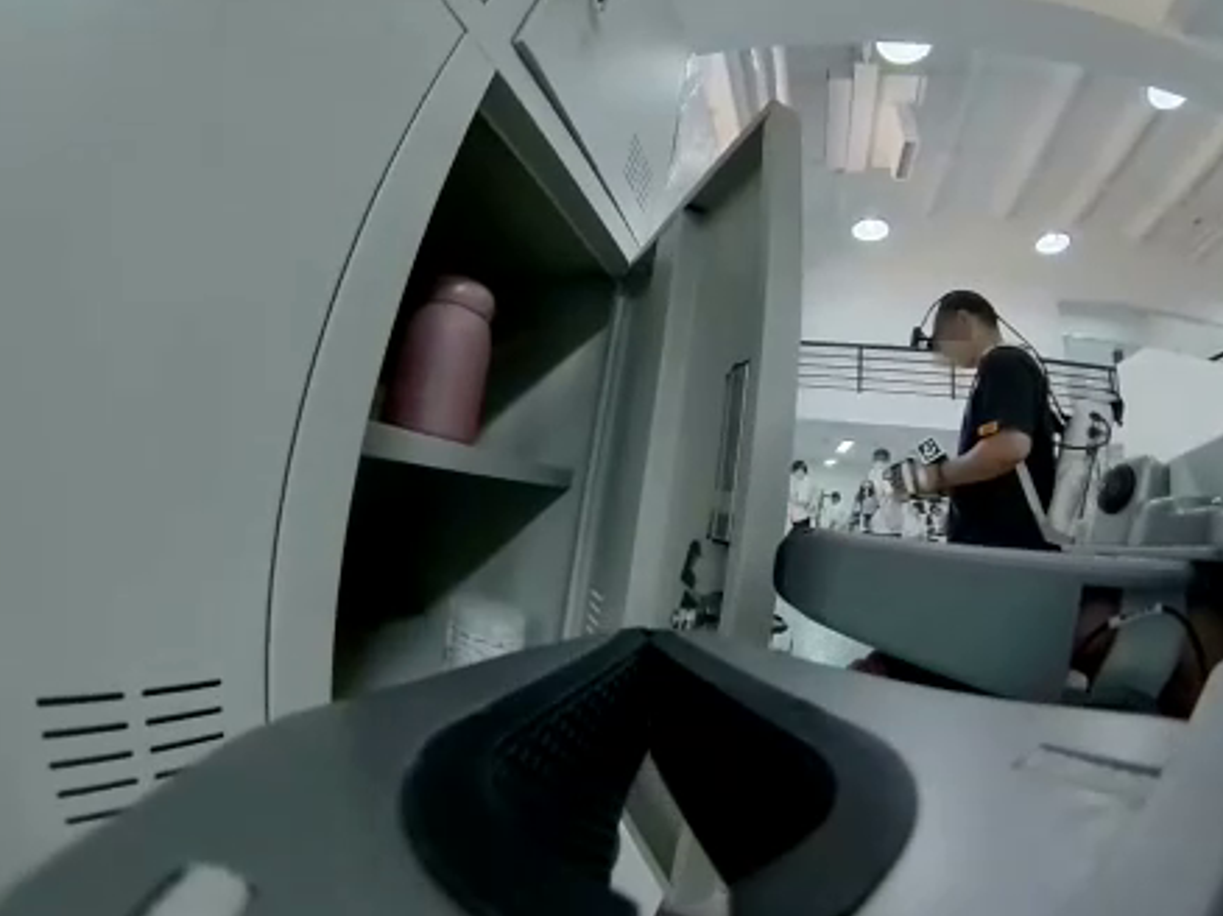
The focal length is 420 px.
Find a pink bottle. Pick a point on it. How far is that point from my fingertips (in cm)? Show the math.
Where the fingertips would meet: at (678, 624), depth ≈ 11.0 cm
Pink bottle: at (445, 353), depth ≈ 30.6 cm
Ahead = object depth − fingertip depth = 30.6 − 11.0 = 19.6 cm
Right of the fingertips ≈ -16.6 cm
Down from the fingertips ≈ -11.4 cm
Straight-line distance = √(ahead² + right² + down²) = √(19.6² + (-16.6)² + (-11.4)²) = 28.1 cm
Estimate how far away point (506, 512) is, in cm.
45.6
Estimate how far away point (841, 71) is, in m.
3.21
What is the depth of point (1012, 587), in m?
0.07
